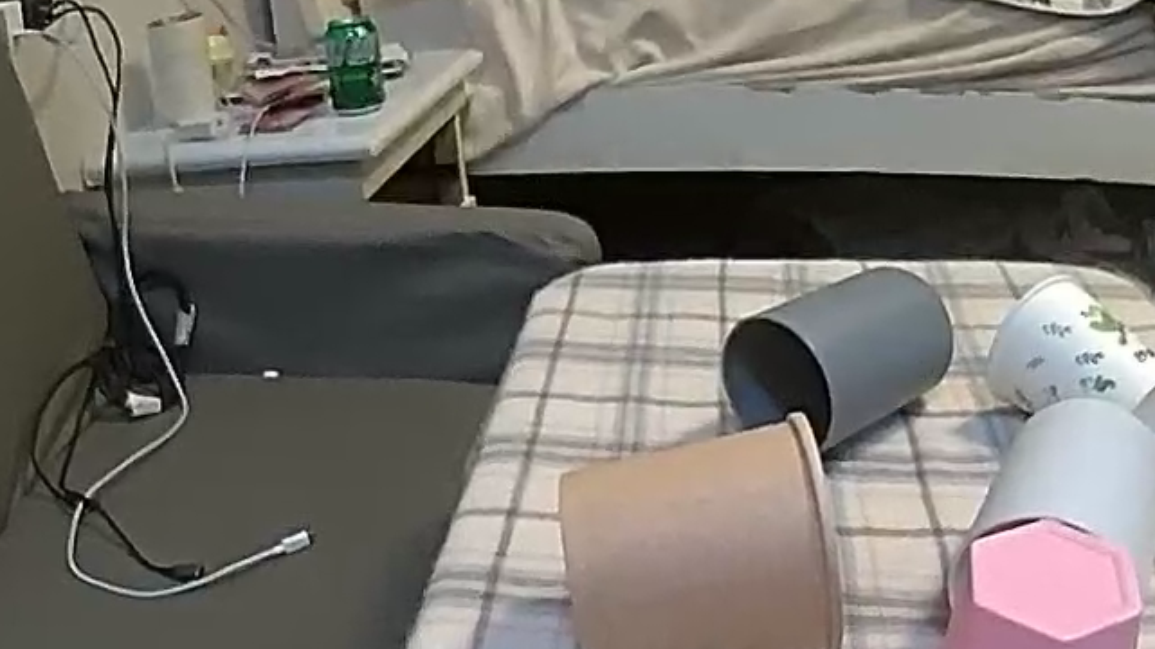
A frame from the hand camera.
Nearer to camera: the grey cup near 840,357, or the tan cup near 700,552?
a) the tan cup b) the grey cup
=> a
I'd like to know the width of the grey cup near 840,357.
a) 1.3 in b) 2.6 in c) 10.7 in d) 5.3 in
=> b
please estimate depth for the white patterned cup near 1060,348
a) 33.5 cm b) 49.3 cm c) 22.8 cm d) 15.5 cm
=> b
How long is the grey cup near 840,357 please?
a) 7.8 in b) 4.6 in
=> b
